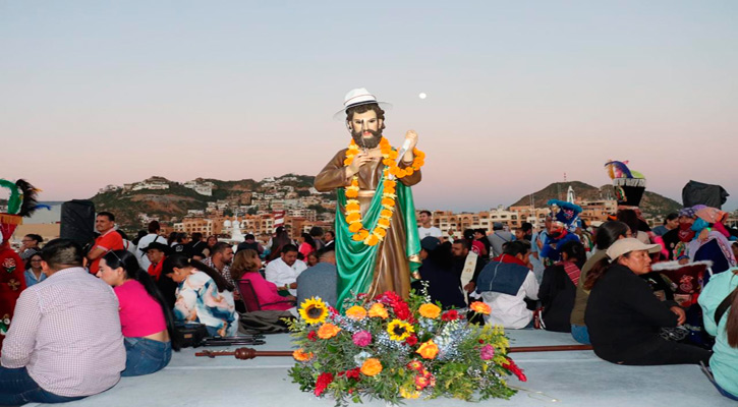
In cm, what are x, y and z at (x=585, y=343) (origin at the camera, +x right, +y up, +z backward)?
(220, -142, -618)

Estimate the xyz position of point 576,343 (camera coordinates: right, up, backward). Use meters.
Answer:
(2.15, -1.45, -6.31)

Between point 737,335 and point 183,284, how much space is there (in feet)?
16.3

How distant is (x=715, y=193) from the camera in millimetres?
8320

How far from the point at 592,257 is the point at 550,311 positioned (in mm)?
1202

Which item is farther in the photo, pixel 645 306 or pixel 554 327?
pixel 554 327

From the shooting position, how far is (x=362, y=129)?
5543 mm

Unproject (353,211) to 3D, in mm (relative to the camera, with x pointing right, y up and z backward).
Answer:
(-137, -68, -5449)

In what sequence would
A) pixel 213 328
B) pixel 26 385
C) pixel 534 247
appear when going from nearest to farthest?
pixel 26 385 → pixel 213 328 → pixel 534 247

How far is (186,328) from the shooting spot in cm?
623

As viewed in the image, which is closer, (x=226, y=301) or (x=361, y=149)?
(x=361, y=149)

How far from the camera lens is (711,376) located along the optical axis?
4.52m

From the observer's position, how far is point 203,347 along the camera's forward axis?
252 inches

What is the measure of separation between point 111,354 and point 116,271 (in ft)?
2.38

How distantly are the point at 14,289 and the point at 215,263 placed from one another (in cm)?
234

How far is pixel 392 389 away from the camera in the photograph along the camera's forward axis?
162 inches

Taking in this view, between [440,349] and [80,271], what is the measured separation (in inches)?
101

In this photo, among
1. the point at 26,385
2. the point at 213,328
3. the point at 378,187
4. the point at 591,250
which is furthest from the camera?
the point at 591,250

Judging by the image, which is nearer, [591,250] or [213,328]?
[213,328]

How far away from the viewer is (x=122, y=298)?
189 inches

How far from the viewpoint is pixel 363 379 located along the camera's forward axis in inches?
164

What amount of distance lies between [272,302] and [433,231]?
186 inches

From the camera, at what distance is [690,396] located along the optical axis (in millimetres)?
4246
